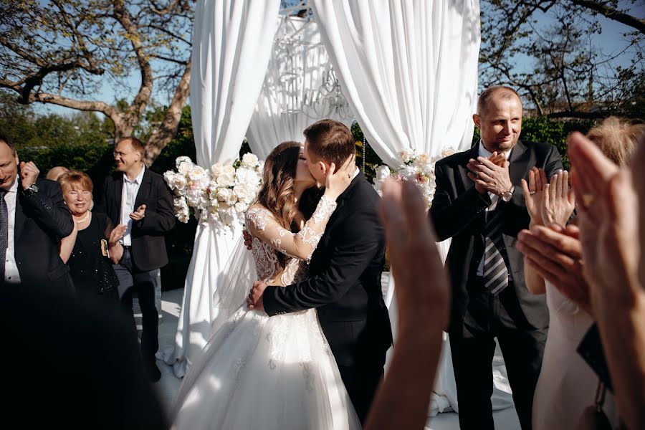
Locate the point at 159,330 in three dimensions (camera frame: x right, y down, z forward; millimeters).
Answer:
(-1997, 1418, 5387)

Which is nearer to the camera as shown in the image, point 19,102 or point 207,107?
point 207,107

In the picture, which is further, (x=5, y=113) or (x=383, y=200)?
(x=5, y=113)

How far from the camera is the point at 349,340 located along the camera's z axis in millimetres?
2115

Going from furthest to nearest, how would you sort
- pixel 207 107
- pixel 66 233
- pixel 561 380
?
1. pixel 207 107
2. pixel 66 233
3. pixel 561 380

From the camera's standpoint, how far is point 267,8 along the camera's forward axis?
383 cm

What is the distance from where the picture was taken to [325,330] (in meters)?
2.18

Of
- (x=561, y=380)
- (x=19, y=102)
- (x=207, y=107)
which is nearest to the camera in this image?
(x=561, y=380)

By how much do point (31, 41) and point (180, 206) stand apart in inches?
251

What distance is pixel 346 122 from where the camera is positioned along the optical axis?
5.45m

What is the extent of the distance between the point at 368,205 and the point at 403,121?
1.72 meters

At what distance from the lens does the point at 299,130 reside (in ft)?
17.4

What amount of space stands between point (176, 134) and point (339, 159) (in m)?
9.13

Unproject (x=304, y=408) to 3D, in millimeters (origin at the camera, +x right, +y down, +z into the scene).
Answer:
(-79, 838, 1908)

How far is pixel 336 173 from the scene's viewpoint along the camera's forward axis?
2158mm

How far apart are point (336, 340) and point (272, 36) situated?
288 centimetres

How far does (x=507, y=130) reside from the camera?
237cm

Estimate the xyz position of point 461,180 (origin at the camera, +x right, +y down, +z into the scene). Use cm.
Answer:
(80, -20, 252)

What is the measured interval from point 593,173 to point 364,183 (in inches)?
60.2

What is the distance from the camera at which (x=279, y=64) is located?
532 centimetres

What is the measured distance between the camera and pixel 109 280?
12.2 ft

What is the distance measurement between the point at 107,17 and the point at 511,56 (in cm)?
811

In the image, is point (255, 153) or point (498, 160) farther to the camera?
point (255, 153)
